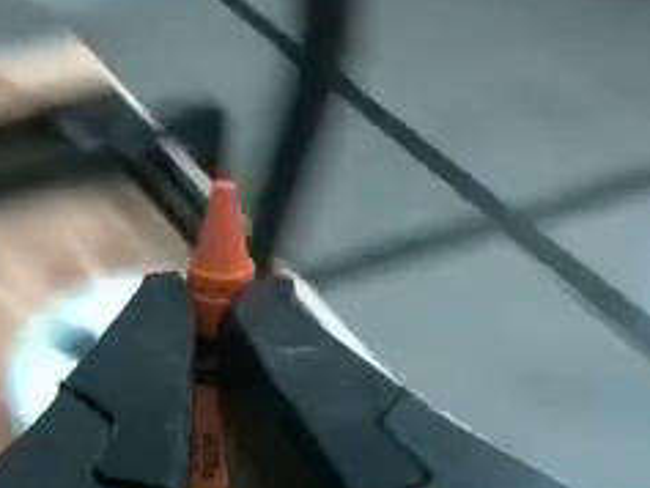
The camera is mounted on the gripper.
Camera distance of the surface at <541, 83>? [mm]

2675 mm

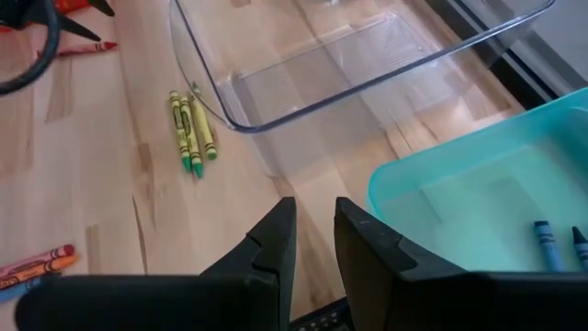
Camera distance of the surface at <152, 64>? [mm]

329 mm

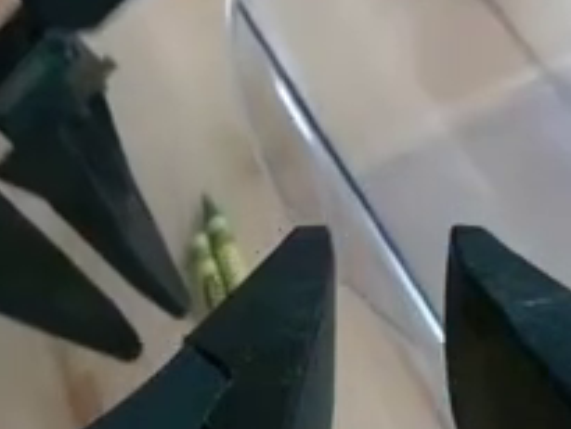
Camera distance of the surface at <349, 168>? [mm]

344 mm

